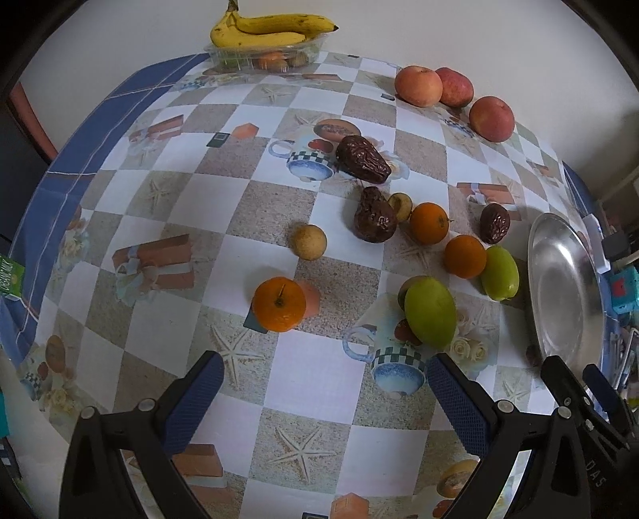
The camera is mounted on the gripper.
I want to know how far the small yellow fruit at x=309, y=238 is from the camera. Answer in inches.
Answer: It's roughly 6.8 in from the lens.
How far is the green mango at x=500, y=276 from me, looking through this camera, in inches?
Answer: 6.9 in from the camera.
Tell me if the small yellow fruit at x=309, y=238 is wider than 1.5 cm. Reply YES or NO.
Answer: YES
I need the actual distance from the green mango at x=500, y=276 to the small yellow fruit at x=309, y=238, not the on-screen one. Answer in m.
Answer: About 0.166 m.
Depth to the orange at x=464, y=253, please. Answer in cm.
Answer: Estimated at 17.8 cm.
